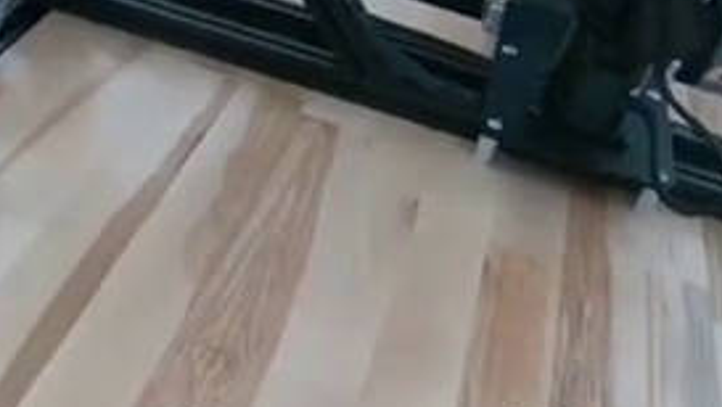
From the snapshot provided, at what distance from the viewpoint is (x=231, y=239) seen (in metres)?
0.45

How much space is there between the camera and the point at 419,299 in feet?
1.47

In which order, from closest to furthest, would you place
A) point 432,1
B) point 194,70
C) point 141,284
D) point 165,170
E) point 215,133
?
point 141,284
point 165,170
point 215,133
point 194,70
point 432,1

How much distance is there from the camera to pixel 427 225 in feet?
1.64

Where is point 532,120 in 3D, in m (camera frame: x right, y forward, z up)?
(0.108, 0.570, 0.051)

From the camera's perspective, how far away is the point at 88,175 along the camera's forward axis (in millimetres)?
463

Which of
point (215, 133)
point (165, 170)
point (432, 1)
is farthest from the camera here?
point (432, 1)

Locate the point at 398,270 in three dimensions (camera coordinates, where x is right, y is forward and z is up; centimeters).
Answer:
(1.9, 46.3, -3.7)

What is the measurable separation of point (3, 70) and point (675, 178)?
1.386 ft

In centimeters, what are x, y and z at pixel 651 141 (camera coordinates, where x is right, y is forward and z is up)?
(18.8, 58.5, 3.8)

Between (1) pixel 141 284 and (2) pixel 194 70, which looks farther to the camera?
(2) pixel 194 70

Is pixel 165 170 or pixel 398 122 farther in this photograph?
pixel 398 122

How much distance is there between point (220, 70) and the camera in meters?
0.58

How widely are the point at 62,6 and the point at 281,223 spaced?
249 millimetres

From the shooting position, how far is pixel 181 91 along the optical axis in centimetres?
55.0

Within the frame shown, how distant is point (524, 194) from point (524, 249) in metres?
0.06

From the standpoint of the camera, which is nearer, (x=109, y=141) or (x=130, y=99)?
(x=109, y=141)

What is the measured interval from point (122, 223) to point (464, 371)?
0.624ft

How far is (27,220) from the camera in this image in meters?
0.42

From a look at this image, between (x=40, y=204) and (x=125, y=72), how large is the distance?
144 mm

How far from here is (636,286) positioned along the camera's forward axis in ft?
1.65

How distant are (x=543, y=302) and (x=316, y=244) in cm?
12.8

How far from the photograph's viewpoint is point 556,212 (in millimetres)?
542
